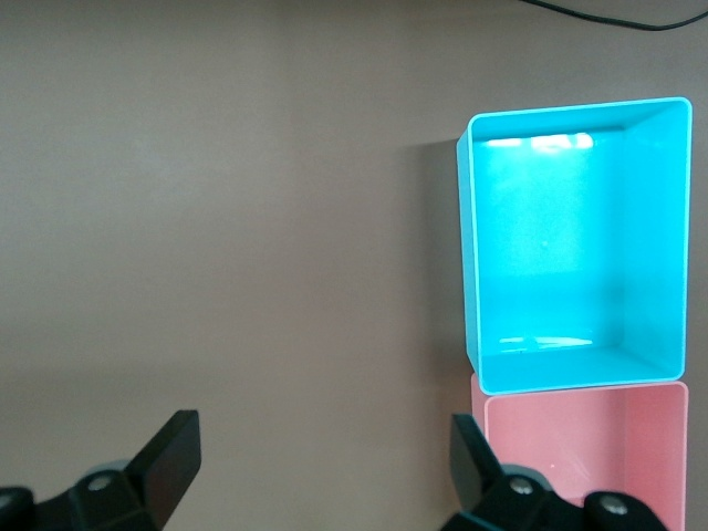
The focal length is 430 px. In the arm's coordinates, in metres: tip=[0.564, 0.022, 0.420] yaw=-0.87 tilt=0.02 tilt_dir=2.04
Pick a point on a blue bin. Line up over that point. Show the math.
Blue bin: at (470, 254)
Where the gripper would land: (352, 276)
Gap right in the picture ≈ 0.143 m
Gap up in the picture ≈ 0.034 m
Picture right, in the arm's axes = (cos(yaw), sin(yaw)) = (cos(-0.87), sin(-0.87)) = (0.645, -0.764)
Picture up, in the arm's axes = (-sin(yaw), cos(yaw)) = (0.764, 0.645)
Move = gap right × picture right + gap up × picture up = 0.143 × (0.645, -0.764) + 0.034 × (0.764, 0.645) = (0.118, -0.087) m
Goal = tip + move = (0.564, 0.022) + (0.118, -0.087) = (0.682, -0.065) m
Distance to move = √(0.118² + (-0.087)²) = 0.147 m
Lined up already (within 0.02 m)? 0.147 ≥ 0.02, so no
